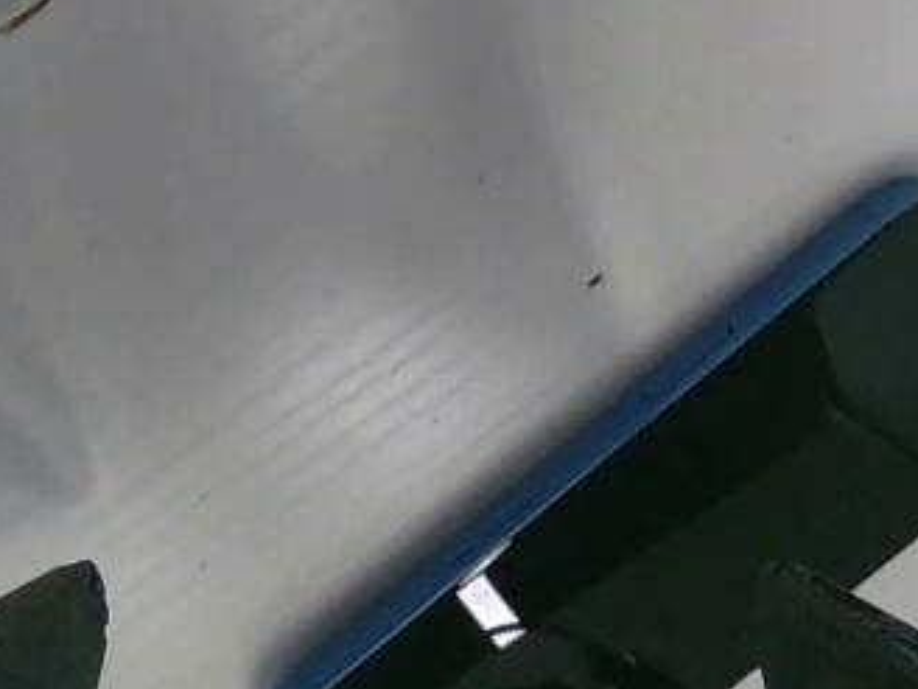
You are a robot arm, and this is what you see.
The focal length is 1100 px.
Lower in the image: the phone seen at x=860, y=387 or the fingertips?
the fingertips
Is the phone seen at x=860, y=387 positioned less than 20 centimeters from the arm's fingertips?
yes
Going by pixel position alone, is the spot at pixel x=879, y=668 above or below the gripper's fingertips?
below
